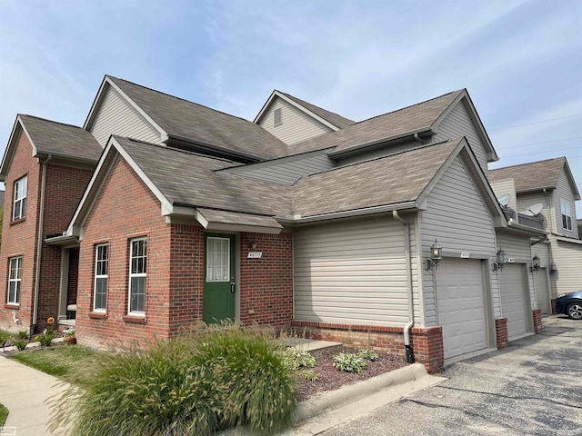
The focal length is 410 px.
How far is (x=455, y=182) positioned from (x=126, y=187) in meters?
8.06

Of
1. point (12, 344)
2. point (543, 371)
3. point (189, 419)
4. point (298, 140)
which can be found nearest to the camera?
point (189, 419)

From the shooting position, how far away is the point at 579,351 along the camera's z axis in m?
10.3

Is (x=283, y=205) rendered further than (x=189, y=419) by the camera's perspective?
Yes

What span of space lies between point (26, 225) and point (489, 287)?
15.8 metres

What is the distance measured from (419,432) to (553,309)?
1913cm

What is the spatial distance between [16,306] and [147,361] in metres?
13.0

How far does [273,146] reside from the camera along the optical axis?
18.0 metres

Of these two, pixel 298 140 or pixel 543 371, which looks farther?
pixel 298 140

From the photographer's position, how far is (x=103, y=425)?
14.4ft

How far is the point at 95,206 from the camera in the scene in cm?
1127

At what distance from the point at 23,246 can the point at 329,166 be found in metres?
11.8

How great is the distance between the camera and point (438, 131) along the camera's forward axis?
14.0 m

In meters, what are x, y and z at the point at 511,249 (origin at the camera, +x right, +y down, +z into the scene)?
(7.15, 1.02, 13.18)

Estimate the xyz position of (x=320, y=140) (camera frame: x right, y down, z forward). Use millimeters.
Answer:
(1303, -3429, 17922)

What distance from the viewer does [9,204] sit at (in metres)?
16.8

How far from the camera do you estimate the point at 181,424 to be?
177 inches

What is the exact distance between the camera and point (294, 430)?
205 inches

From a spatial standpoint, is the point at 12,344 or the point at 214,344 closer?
the point at 214,344

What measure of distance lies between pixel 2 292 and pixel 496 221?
18336mm

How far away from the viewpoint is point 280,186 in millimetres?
12570

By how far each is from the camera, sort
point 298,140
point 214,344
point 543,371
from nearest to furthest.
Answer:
1. point 214,344
2. point 543,371
3. point 298,140

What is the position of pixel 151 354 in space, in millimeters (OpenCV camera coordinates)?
(-1764, 1730, 5137)
